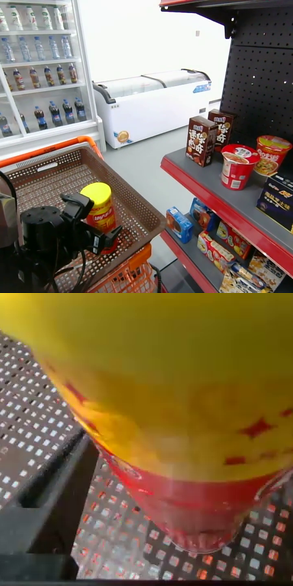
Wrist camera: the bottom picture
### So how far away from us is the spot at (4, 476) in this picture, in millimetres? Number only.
270

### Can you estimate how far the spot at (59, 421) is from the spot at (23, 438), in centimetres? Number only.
3.8

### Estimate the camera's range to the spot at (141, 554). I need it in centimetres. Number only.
21.6

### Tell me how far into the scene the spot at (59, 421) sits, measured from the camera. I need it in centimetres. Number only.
28.4

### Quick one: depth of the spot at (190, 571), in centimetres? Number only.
20.2

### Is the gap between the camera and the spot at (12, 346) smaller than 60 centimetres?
yes

